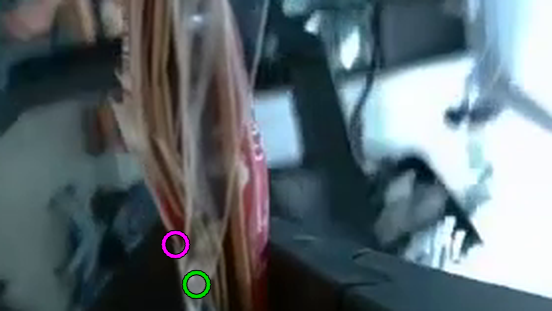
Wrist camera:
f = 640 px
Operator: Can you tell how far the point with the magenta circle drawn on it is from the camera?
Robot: approx. 8.8 centimetres
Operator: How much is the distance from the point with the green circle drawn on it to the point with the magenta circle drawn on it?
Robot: approx. 1.0 centimetres
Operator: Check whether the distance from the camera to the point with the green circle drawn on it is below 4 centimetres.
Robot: no
